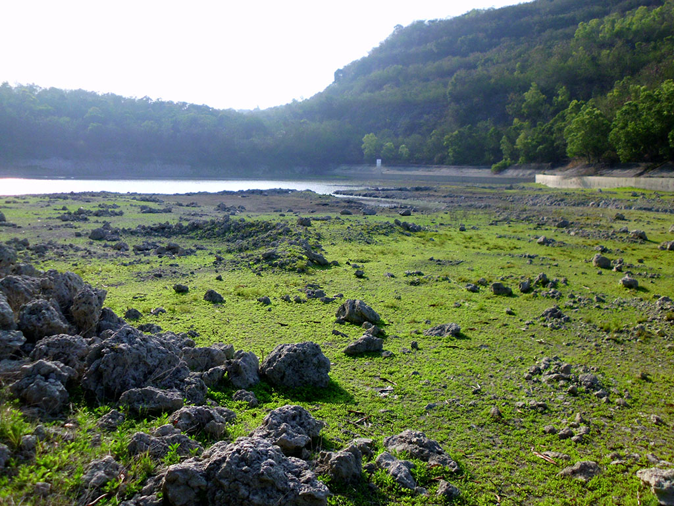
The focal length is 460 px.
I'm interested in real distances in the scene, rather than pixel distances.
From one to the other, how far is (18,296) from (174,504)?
3.51 m

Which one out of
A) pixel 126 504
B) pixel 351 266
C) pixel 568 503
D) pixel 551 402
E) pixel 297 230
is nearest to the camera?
pixel 126 504

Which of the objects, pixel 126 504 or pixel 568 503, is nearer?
pixel 126 504

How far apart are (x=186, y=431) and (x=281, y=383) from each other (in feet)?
5.36

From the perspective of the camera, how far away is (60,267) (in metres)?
11.1

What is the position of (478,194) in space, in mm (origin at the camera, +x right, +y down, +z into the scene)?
(12796, -5339, 41500)

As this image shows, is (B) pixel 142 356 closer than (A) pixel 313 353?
Yes

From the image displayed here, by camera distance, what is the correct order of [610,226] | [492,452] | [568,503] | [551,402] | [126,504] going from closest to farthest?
[126,504], [568,503], [492,452], [551,402], [610,226]

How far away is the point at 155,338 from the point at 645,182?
4353cm

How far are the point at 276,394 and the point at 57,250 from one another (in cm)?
1094

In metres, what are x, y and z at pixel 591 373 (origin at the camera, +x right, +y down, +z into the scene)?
(3.19, 1.51, 5.73)

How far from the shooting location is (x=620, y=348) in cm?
678

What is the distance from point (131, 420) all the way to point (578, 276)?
417 inches

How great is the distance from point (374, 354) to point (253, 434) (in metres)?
2.96

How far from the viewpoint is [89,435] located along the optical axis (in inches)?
140

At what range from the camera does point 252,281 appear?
1083 cm

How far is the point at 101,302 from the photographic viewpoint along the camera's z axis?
5.38m

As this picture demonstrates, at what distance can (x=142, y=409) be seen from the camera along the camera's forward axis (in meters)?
4.03

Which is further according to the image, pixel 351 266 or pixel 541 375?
pixel 351 266

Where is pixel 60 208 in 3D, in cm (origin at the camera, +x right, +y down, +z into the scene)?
(-1419, -228, 2353)

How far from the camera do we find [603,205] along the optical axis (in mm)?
28000

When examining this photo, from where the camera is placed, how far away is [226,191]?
1585 inches

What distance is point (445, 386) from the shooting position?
219 inches
